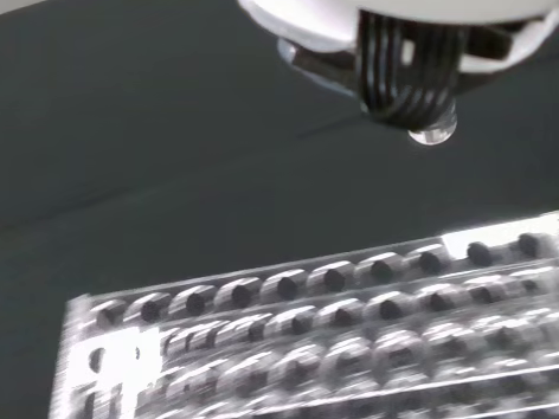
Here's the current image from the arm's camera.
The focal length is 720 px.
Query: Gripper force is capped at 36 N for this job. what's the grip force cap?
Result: 36 N
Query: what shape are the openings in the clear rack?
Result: Round
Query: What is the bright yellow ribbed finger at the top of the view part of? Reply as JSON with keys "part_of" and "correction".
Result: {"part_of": "the gripper", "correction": "the ribbed finger is black, not yellow"}
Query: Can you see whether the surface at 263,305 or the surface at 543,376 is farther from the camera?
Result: surface at 263,305
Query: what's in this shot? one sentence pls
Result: A gripper with a ribbed black finger and a clear rounded tip showing below it, above a dark surface with a shiny see-through rack full of holes.
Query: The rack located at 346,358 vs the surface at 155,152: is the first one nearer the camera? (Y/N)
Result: Y
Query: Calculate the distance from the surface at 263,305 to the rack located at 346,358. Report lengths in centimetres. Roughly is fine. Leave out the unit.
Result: 6
